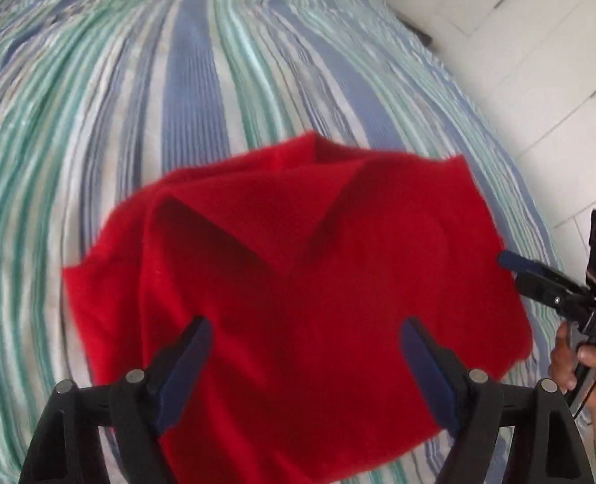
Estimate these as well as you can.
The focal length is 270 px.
1. Does the surface at (x=327, y=101) lie farther from the camera than the surface at (x=122, y=267)? (Y/N)
Y
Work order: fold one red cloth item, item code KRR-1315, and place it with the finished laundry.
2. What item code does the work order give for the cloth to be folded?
KRR-1315
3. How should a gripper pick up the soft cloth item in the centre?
Pinch a raised fold or edge of the cloth and lift slowly, without catching the fabric underneath.
4. Which of the surface at (x=535, y=175) and the surface at (x=426, y=390) is at the greater distance from the camera?
the surface at (x=535, y=175)
5. how far apart the surface at (x=327, y=101) and the red shirt at (x=308, y=289)
approximately 0.209 meters
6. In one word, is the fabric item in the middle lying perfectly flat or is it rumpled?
Rumpled
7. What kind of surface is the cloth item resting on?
A striped fabric cover
8. What's the range from the camera to the red shirt at (x=308, y=289)?
approximately 0.149 meters
